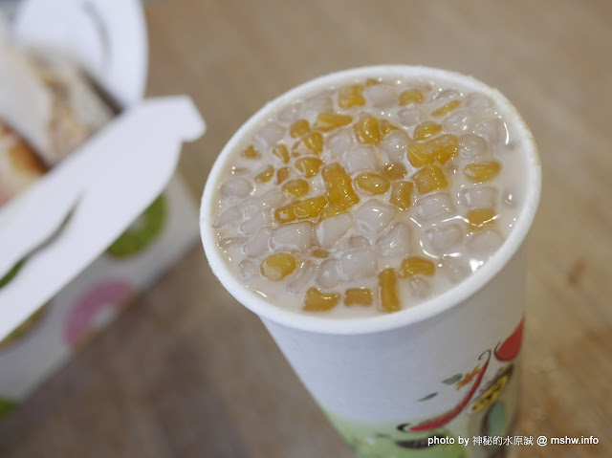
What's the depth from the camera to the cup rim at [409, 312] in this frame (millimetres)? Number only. 226
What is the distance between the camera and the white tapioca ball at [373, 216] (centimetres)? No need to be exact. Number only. 25
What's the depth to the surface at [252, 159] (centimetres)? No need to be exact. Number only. 28
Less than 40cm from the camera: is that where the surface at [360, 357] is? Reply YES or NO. YES
